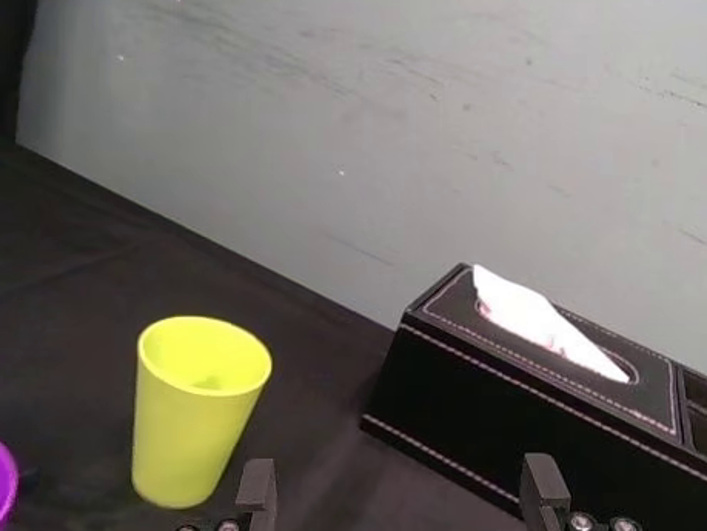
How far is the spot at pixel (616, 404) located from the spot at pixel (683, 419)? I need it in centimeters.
around 4.4 cm
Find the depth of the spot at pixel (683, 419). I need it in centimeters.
around 34.8 cm
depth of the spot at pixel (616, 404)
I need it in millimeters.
around 342 mm
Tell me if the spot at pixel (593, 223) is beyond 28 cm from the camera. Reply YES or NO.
YES
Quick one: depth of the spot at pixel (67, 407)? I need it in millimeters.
around 345 mm
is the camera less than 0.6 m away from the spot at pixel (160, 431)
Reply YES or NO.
YES
